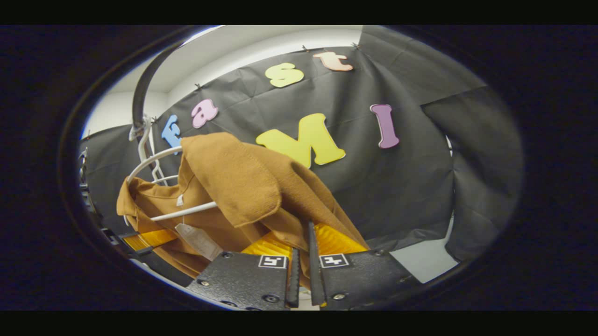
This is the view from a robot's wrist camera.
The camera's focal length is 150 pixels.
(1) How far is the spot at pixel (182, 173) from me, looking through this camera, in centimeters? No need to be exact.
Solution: roughly 14 centimeters
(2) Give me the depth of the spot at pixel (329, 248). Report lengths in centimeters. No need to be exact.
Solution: roughly 9 centimeters
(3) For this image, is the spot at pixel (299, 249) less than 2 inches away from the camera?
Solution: no
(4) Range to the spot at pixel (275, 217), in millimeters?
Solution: roughly 103 millimeters
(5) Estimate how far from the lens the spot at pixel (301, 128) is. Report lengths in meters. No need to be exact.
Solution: roughly 0.62 meters
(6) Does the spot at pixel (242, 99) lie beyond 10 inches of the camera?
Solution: yes
